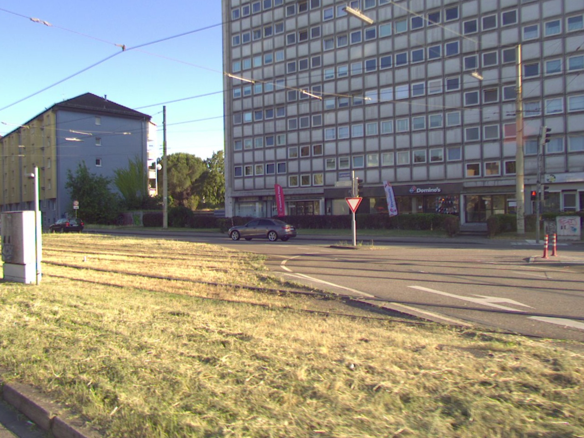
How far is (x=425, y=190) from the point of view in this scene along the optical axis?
4100cm

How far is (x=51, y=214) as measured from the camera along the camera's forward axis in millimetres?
59930

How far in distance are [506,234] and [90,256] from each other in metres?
24.7

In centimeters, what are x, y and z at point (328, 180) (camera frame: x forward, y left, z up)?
(4596, -361, 371)

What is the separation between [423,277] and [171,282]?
6.37m

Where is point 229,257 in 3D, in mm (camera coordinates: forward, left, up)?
(18414, 2535, -1509)

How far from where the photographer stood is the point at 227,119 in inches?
2056

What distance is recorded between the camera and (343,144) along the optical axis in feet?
148

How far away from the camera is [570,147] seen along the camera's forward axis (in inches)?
1411

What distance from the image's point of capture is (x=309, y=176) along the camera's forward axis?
47.1m

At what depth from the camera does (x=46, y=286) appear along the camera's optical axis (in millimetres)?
10350

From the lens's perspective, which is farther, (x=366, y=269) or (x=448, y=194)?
(x=448, y=194)

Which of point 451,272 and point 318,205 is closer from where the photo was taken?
point 451,272

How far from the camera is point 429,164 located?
134ft

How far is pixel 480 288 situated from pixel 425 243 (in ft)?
60.6

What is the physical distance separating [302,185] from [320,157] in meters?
5.39

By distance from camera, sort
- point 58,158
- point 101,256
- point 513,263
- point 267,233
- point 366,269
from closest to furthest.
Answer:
point 366,269
point 513,263
point 101,256
point 267,233
point 58,158

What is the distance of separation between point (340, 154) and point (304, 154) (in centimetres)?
649

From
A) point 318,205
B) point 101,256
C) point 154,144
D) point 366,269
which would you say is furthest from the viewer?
point 154,144

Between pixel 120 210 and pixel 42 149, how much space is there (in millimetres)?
15021

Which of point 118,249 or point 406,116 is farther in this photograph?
point 406,116

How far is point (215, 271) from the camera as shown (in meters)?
13.4

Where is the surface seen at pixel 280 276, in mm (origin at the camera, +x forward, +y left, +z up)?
(11954, 327, -1454)
